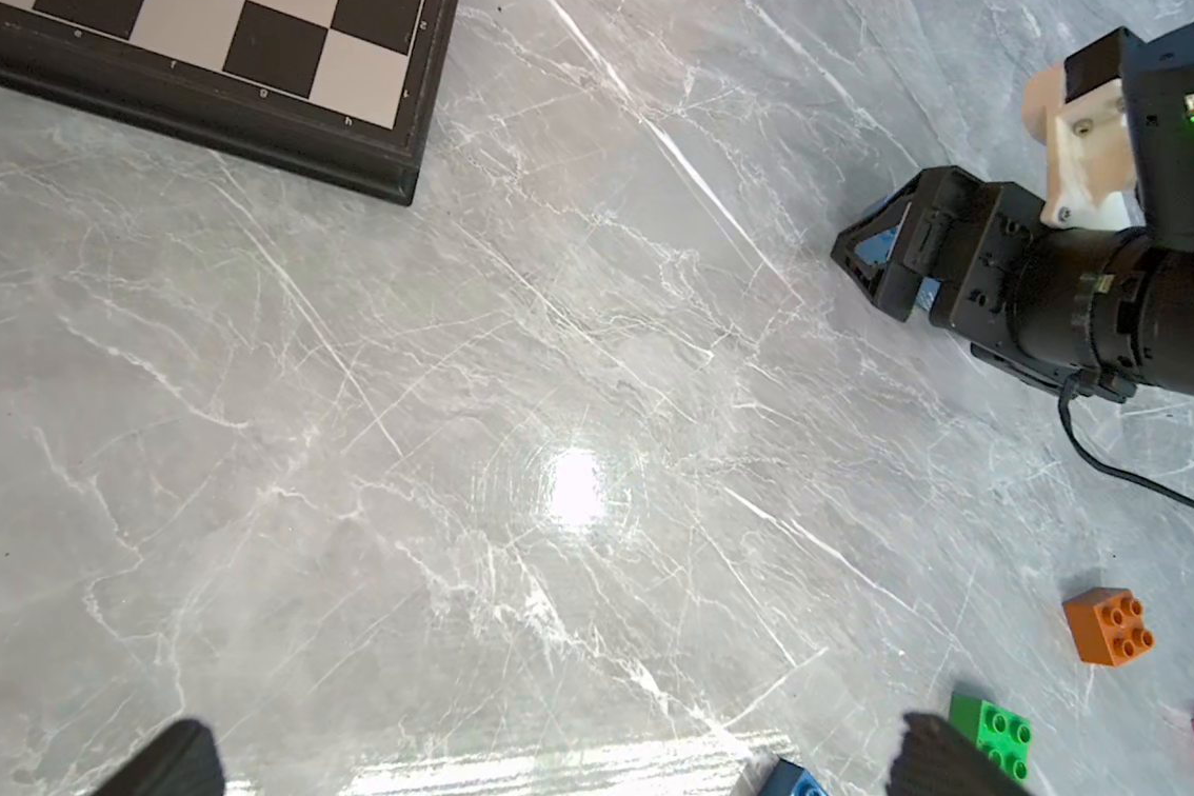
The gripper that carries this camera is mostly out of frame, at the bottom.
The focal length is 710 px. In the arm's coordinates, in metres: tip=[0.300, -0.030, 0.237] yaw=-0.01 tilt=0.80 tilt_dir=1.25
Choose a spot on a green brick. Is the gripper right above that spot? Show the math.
Green brick: pixel (1000, 732)
Spot straight below the gripper: (401, 633)
Error right in the image ≈ 0.298 m
Error up in the image ≈ -0.049 m
Image right, in the arm's axes = (cos(yaw), sin(yaw)) = (cos(-0.01), sin(-0.01)) = (1.000, -0.010)
Image up, in the arm's axes = (-sin(yaw), cos(yaw)) = (0.010, 1.000)
Move = error right × image right + error up × image up = 0.298 × (1.000, -0.010) + (-0.049) × (0.010, 1.000) = (0.298, -0.052) m
Target = tip + move = (0.300, -0.030) + (0.298, -0.052) = (0.598, -0.082) m
Distance to move = √(0.298² + (-0.052)²) = 0.303 m
Lined up (within 0.02 m)? 0.303 ≥ 0.02, so no
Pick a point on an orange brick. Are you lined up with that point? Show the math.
Orange brick: pixel (1106, 614)
Spot straight below the gripper: (401, 633)
Error right in the image ≈ 0.382 m
Error up in the image ≈ 0.003 m
Image right, in the arm's axes = (cos(yaw), sin(yaw)) = (cos(-0.01), sin(-0.01)) = (1.000, -0.010)
Image up, in the arm's axes = (-sin(yaw), cos(yaw)) = (0.010, 1.000)
Move = error right × image right + error up × image up = 0.382 × (1.000, -0.010) + 0.003 × (0.010, 1.000) = (0.382, -0.001) m
Target = tip + move = (0.300, -0.030) + (0.382, -0.001) = (0.682, -0.031) m
Distance to move = √(0.382² + (-0.001)²) = 0.382 m
Lined up (within 0.02 m)? 0.382 ≥ 0.02, so no
